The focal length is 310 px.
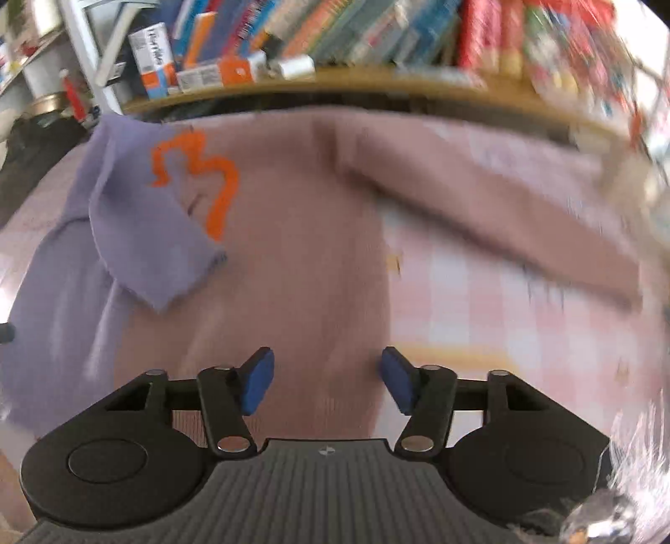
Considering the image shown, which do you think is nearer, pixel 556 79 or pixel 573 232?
pixel 573 232

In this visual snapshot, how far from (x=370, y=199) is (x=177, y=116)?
19.04 inches

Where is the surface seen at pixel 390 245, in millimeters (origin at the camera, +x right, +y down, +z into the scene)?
(47, -24, 218)

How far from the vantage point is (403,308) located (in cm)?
18.7

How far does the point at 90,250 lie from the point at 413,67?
0.460m

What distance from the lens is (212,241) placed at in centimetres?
22.4

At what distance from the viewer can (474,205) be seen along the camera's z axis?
0.701ft

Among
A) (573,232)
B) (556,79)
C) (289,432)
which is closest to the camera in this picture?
(289,432)

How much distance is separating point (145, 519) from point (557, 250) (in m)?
0.270

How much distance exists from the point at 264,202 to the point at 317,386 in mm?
159

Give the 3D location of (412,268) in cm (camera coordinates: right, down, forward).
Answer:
(5.9, -0.7, 20.5)

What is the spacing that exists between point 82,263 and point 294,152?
234mm

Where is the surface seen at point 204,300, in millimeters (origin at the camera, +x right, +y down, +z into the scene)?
(-78, 14, 194)

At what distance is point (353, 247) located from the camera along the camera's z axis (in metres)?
0.214

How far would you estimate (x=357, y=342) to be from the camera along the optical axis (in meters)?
0.170

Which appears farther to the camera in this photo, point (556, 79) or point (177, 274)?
point (556, 79)

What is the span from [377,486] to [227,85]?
0.505m

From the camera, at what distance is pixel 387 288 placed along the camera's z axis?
0.641 ft

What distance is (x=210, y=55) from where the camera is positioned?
0.399 meters

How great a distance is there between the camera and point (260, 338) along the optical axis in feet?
0.540

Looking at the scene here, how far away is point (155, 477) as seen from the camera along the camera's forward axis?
0.042m

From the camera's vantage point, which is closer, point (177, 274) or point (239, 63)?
point (177, 274)

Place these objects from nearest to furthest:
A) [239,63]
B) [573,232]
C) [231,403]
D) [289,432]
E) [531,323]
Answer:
[231,403], [289,432], [531,323], [573,232], [239,63]
